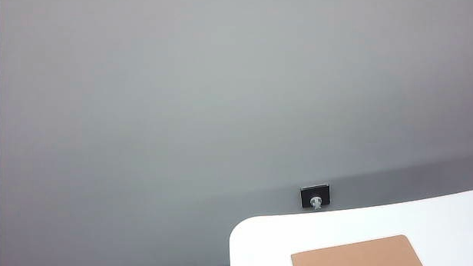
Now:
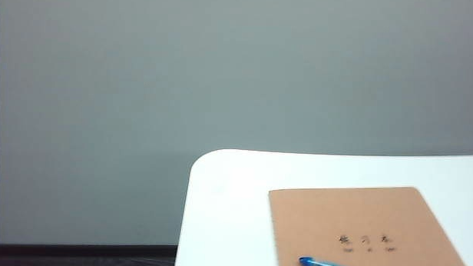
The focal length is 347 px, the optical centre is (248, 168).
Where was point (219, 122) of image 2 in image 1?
[242, 167]
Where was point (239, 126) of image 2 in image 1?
[259, 167]
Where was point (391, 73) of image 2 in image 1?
[384, 103]
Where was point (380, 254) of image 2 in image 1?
out of view
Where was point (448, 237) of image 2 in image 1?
out of view
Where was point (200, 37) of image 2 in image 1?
[214, 107]
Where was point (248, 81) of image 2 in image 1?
[260, 132]
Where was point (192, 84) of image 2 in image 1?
[214, 143]
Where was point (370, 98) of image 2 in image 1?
[369, 125]
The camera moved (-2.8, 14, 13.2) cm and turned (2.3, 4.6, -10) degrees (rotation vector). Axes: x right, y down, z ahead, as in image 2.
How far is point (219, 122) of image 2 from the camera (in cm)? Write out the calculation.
Same point in image 1: (242, 167)
Lens distortion: small
With the camera's turn undone = (242, 167) rotated by (-2.3, -4.6, 10) degrees = (213, 177)
Shift in y = 177 - 122 = 55 px
Pixels from centre = 177 - 168 = 9 px
Depth = (focal length * move down - pixels from centre * move ahead) / shift = (347 * 14 - 9 * 13.2) / 55 = (4858 - 118.8) / 55 = 4739.2 / 55 = 86.2 cm
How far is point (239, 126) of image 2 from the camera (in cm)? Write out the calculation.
Same point in image 1: (259, 167)
Lens distortion: small
With the camera's turn undone = (259, 167) rotated by (-2.3, -4.6, 10) degrees = (230, 180)
Shift in y = 180 - 126 = 54 px
Pixels from centre = 180 - 168 = 12 px
Depth = (focal length * move down - pixels from centre * move ahead) / shift = (347 * 14 - 12 * 13.2) / 54 = (4858 - 158.4) / 54 = 4699.6 / 54 = 87.0 cm
